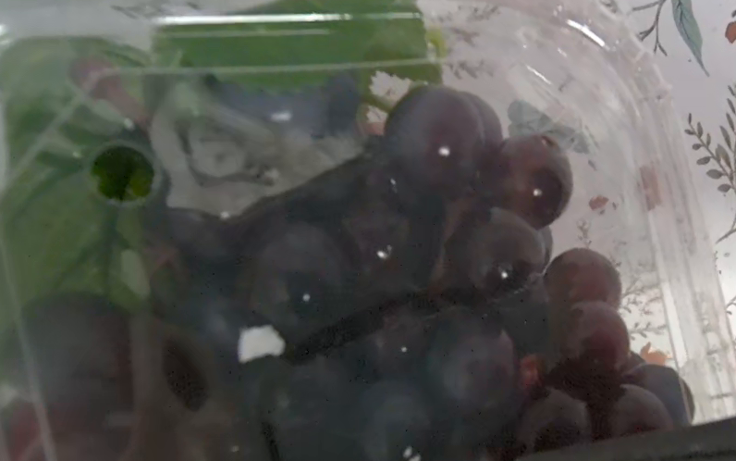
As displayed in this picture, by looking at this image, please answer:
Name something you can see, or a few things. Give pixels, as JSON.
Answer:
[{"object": "purple-grape box", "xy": [289, 319]}]

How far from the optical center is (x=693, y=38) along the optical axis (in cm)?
23.2

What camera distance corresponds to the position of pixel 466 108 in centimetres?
12.2

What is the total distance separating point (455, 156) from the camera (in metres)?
0.117

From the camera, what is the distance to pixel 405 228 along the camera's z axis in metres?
0.111

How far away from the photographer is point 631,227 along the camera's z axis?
8.10 inches

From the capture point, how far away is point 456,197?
0.116 metres

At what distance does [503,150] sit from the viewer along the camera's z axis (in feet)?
0.404
